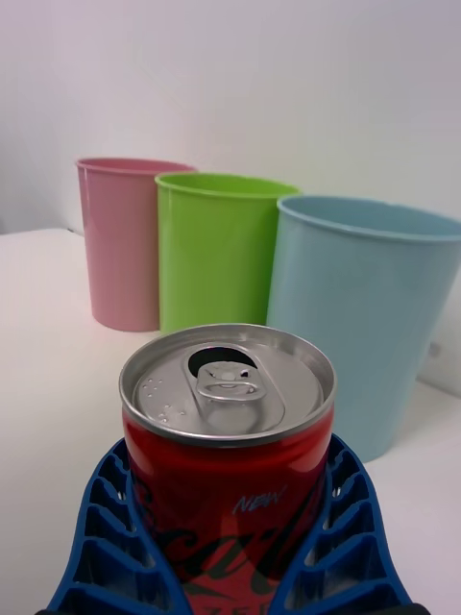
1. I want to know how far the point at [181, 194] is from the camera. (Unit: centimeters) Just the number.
36.2
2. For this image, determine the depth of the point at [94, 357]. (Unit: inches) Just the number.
18.7
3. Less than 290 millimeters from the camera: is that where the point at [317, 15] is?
No
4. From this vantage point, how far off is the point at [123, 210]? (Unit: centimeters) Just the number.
46.1
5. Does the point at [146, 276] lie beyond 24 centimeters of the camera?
Yes
